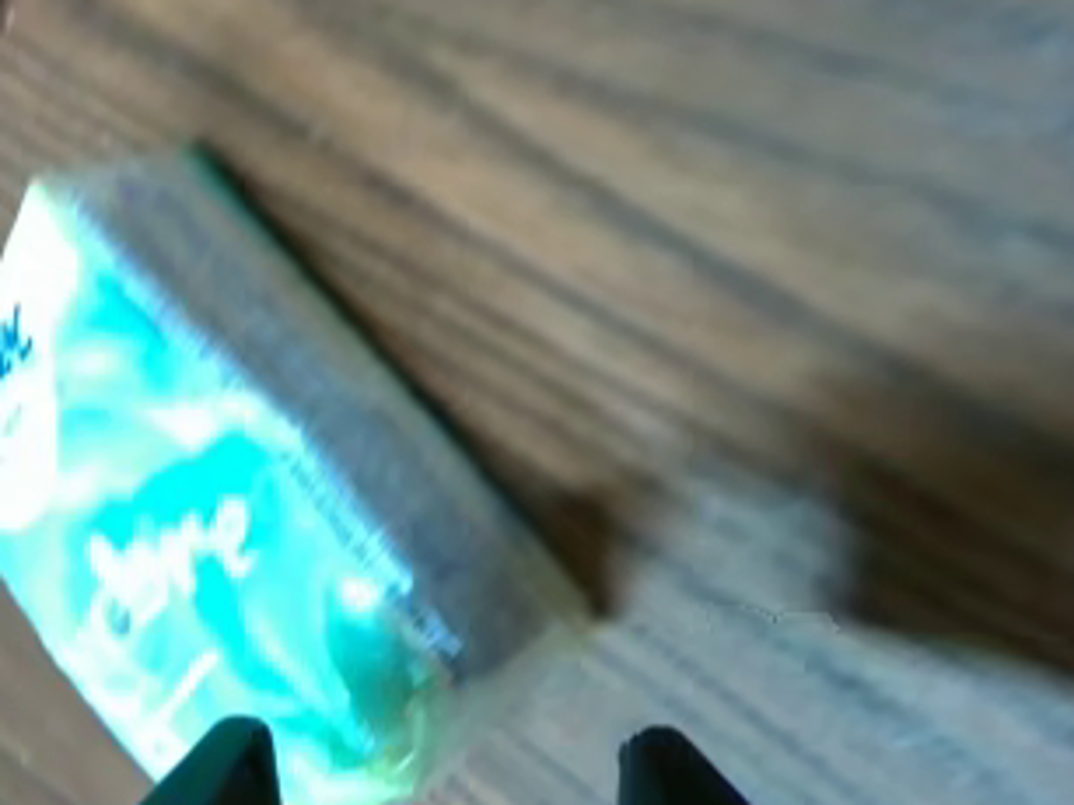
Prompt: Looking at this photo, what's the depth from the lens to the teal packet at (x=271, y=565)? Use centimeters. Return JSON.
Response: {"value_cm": 11.6}

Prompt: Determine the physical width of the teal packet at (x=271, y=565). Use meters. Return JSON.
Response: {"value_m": 0.073}

